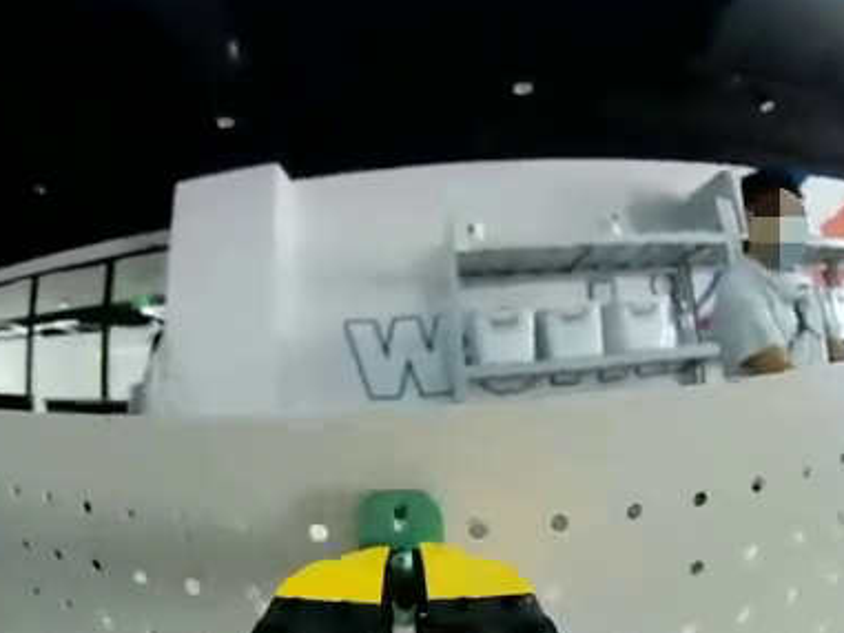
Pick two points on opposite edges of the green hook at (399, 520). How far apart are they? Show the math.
Physical size ≈ 2.5 cm
Endpoints: (357, 520), (444, 520)
Size in the image = 444 - 357 = 87 px
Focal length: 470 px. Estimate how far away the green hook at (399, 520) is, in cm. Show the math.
Depth = focal length * physical size / size in the image = 470 * 2.5 / 87 = 13.5 cm
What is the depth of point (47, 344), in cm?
332.7
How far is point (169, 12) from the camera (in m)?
1.497
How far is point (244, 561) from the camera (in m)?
0.141
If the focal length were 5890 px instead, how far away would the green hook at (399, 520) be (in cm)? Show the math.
Depth = focal length * physical size / size in the image = 5890 * 2.5 / 87 = 169.3 cm
